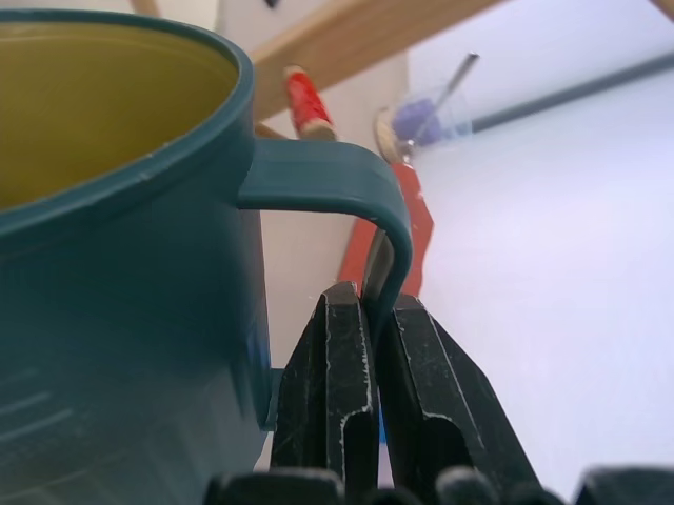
Question: closest to cam between the spot at pixel (x=320, y=188) and the spot at pixel (x=627, y=77)?
Answer: the spot at pixel (x=320, y=188)

Question: Is the distance from the camera to the spot at pixel (x=240, y=326) greater than the distance to the spot at pixel (x=303, y=52)? Answer yes or no.
Answer: no

Question: Given 20 cm, is the spot at pixel (x=198, y=66) nearer the camera than that? Answer yes or no.
Answer: yes

Question: Based on this photo, what's the distance between the spot at pixel (x=320, y=188) and the spot at pixel (x=338, y=371)? Give it in cm. Round it.
Answer: 3 cm

Question: Give me the direct distance from the spot at pixel (x=240, y=326) to the spot at pixel (x=303, y=52). Give it in cm. Round it.
Answer: 12 cm

Question: how far between the spot at pixel (x=627, y=77) and the spot at pixel (x=198, y=66)
Give it in cm. Round it.
Answer: 82 cm

Question: how far away is the spot at pixel (x=358, y=324) from the camera in this shot
Give it in cm. Round it.
Answer: 7 cm

